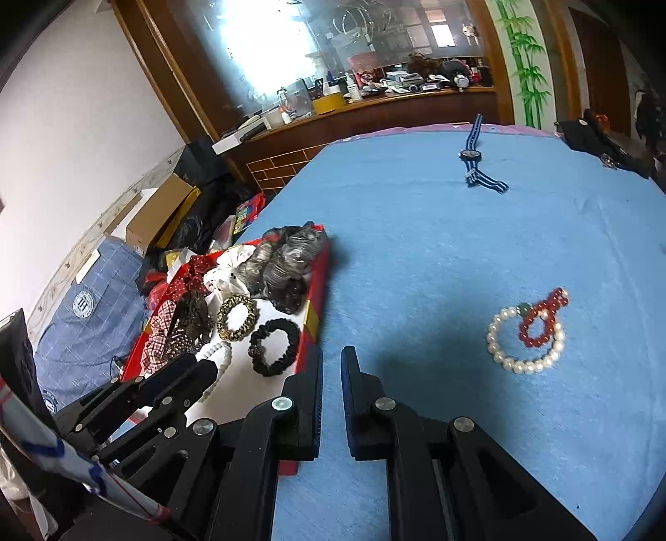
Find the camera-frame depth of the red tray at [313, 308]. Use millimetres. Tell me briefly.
235 mm from the camera.
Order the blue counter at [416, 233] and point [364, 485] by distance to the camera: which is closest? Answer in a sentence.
Point [364, 485] sits closer.
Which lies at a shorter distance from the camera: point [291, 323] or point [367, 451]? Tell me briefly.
Point [367, 451], it seems.
